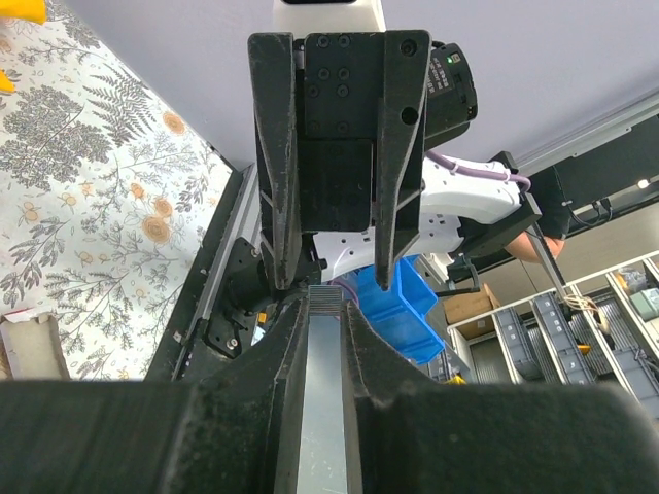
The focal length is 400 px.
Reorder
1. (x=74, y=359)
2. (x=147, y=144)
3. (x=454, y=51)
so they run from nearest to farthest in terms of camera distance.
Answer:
(x=454, y=51) < (x=74, y=359) < (x=147, y=144)

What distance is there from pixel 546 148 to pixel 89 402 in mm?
860

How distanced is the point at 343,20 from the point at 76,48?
1.626ft

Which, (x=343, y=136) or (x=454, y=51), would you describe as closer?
(x=343, y=136)

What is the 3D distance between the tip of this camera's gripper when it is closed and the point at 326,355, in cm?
58.2

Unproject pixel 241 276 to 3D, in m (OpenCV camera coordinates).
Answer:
(-0.125, 0.034, 0.554)

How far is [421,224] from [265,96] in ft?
1.190

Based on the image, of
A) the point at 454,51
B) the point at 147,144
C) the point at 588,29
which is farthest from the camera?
the point at 588,29

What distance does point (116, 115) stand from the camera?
540 millimetres

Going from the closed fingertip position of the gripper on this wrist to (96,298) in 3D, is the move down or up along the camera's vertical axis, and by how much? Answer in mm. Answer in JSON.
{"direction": "down", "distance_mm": 30}

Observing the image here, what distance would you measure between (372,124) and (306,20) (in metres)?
0.069

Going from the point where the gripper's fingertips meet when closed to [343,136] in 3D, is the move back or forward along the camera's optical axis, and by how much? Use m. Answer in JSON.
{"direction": "forward", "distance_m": 0.058}

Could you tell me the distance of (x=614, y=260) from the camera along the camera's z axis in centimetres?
396.0

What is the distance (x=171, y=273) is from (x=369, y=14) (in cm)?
39.9

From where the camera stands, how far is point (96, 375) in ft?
1.231

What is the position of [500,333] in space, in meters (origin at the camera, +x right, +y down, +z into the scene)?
(1.747, 0.848, 4.121)

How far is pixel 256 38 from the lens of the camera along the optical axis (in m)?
0.186

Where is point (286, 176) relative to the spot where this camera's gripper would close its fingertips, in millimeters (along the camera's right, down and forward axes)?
(-15, -51, 20)

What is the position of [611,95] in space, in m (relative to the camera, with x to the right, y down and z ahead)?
(0.489, -0.275, 0.692)

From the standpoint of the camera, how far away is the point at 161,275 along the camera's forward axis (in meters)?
0.488

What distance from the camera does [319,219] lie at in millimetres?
223

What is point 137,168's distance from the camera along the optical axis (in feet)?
1.743

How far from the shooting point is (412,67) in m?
0.182

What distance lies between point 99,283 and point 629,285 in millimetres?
4535

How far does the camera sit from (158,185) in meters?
0.548

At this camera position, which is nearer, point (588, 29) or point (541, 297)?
point (588, 29)

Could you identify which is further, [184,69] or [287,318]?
[184,69]
